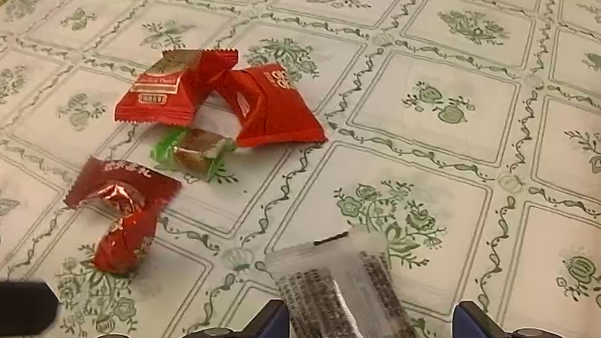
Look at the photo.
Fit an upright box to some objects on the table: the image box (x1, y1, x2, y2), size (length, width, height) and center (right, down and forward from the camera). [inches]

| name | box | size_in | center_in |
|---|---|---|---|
| red candy wrapper | [64, 158, 181, 274] | [2.4, 2.1, 0.9] | [-3.5, 0.7, 8.1] |
| red candy wrapper | [215, 63, 327, 147] | [1.9, 1.7, 0.9] | [-0.7, -1.3, 9.6] |

